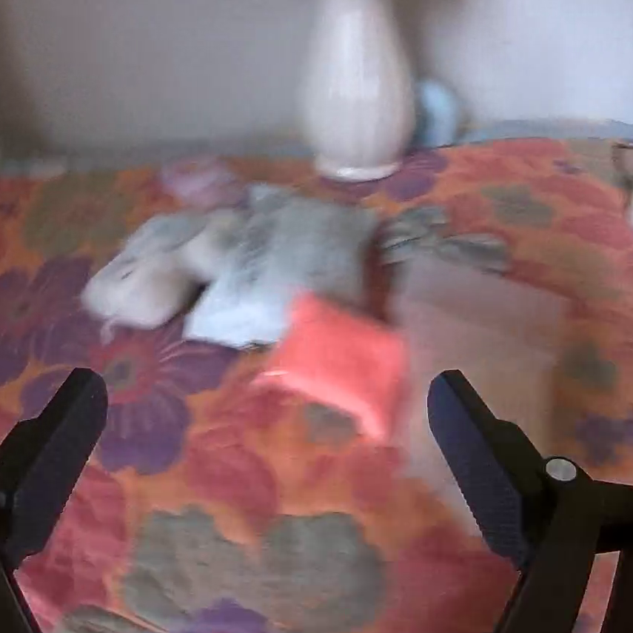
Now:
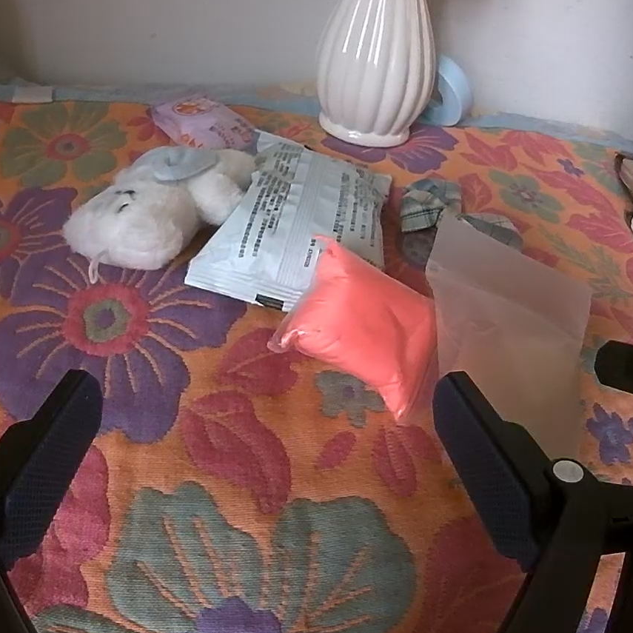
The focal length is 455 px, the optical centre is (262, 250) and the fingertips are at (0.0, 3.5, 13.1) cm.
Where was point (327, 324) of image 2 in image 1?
[296, 366]
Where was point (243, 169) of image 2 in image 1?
[233, 227]
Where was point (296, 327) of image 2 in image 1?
[269, 371]
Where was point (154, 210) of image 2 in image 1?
[153, 274]
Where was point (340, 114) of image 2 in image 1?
[332, 152]
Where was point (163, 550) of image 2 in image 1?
[168, 560]
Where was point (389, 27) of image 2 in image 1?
[362, 62]
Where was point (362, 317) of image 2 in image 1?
[334, 356]
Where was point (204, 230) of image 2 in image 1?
[201, 287]
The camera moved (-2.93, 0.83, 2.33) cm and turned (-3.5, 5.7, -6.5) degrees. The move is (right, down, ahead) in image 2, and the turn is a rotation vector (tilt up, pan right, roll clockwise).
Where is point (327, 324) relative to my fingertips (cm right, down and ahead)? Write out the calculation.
Match in image 1: (296, 366)
Lens distortion: small
With the camera's turn undone = (296, 366) rotated by (3.5, -5.7, 6.5) degrees = (239, 337)
Disparity in x = 239 - 327 = -88 px
Pixels from centre = 239 - 262 = -23 px
Depth = (focal length * move right - pixels from centre * move ahead) / disparity = (455 * (-2.93) - (-23) * 2.33) / (-88) = (-1333.15 - (-53.59)) / (-88) = -1279.56 / (-88) = 14.5 cm
Right of the camera = (x - centre x) * depth / focal length = (327 - 262) * 14.5 / 455 = 2.1 cm
Down from the camera = (y - centre y) * depth / focal length = (324 - 250) * 14.5 / 455 = 2.4 cm
Offset = (right, down, depth) - fingertips = (2.1, 2.4, 14.5) - (0.0, 3.5, 13.1) = (2.1, -1.1, 1.4) cm
Is that point where the fingertips would close? no
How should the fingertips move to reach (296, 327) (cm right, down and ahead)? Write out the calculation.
Match in image 1: (269, 371)
Lens distortion: small
With the camera's turn undone = (269, 371) rotated by (3.5, -5.7, 6.5) degrees = (212, 340)
Disparity in x = 212 - 296 = -84 px
Pixels from centre = 212 - 262 = -50 px
Depth = (focal length * move right - pixels from centre * move ahead) / disparity = (455 * (-2.93) - (-50) * 2.33) / (-84) = (-1333.15 - (-116.5)) / (-84) = -1216.65 / (-84) = 14.5 cm
Right of the camera = (x - centre x) * depth / focal length = (296 - 262) * 14.5 / 455 = 1.1 cm
Down from the camera = (y - centre y) * depth / focal length = (327 - 250) * 14.5 / 455 = 2.5 cm
Offset = (right, down, depth) - fingertips = (1.1, 2.5, 14.5) - (0.0, 3.5, 13.1) = (1.1, -1.0, 1.4) cm
Is that point where the fingertips would close? no
